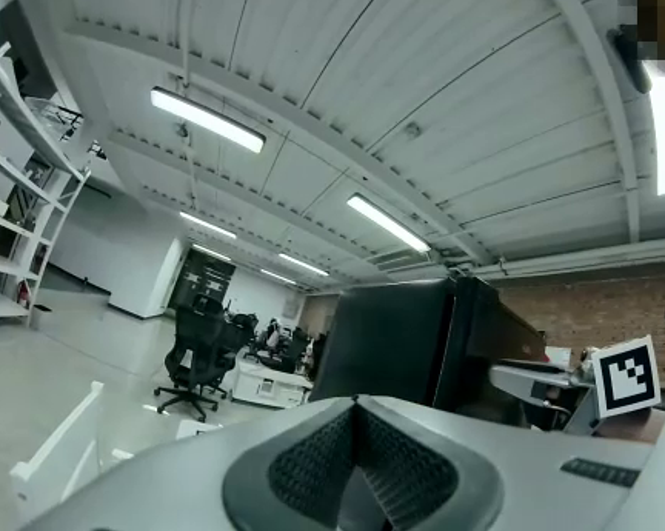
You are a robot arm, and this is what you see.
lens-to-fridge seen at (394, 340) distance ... 0.36 metres.
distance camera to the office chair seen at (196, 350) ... 1.88 metres.
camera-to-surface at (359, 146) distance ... 2.18 metres.
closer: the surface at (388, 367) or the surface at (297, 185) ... The surface at (388, 367).
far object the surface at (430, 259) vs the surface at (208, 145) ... The surface at (430, 259).
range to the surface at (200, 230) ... 5.09 metres.
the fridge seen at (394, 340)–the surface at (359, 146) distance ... 2.24 metres.
